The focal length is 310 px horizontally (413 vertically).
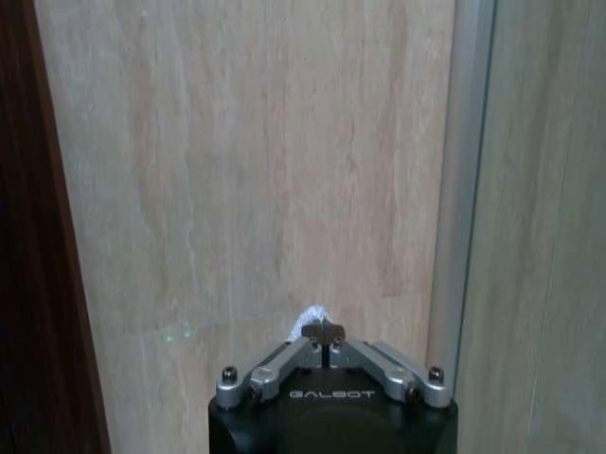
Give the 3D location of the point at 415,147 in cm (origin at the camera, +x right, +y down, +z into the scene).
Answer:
(15.8, -9.3, 44.0)

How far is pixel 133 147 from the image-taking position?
1.194ft

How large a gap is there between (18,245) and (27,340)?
3.52 inches

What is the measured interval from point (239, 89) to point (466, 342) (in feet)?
1.49

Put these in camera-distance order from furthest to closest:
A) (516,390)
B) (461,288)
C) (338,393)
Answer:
1. (516,390)
2. (461,288)
3. (338,393)

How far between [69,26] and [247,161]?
0.708 ft

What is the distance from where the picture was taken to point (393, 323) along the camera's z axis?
491 millimetres

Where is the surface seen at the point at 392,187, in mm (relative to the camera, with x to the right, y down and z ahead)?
(127, -50, 444)

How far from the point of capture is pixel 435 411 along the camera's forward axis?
4.85 inches

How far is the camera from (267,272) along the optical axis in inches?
16.93

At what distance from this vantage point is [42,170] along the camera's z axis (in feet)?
1.09

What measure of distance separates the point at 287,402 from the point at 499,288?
0.52 meters

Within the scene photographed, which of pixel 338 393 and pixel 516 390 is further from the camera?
pixel 516 390

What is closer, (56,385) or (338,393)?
(338,393)

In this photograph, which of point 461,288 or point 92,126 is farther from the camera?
point 461,288

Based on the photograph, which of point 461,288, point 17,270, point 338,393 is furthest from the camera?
point 461,288

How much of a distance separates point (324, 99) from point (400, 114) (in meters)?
0.11

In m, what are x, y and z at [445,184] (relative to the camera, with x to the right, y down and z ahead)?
(0.208, -0.054, 0.451)

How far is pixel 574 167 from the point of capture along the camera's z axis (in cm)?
49.9

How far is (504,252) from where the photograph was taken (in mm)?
510

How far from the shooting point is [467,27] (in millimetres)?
402

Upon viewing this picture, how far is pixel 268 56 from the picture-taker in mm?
375

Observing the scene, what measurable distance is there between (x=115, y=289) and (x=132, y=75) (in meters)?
0.20
